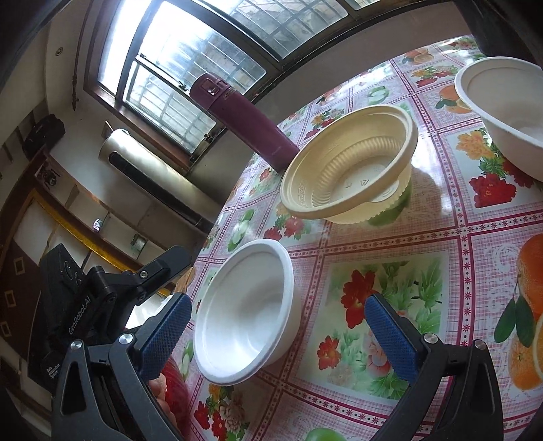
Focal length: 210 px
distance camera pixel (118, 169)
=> 54.9 inches.
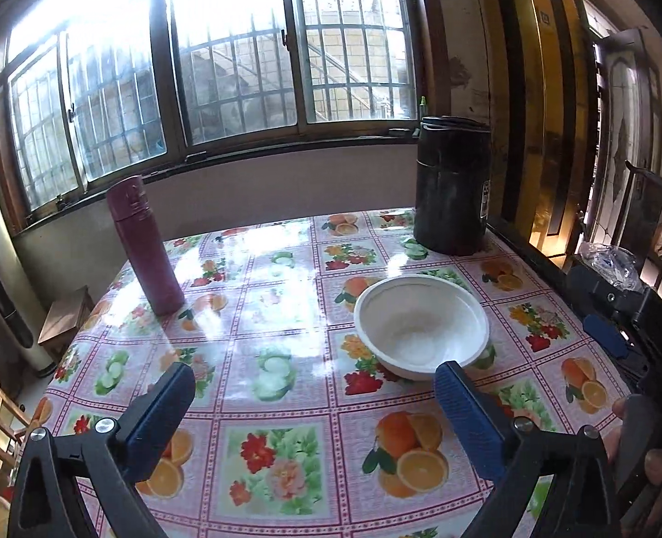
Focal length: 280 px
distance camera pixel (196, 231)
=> 49.1 inches.
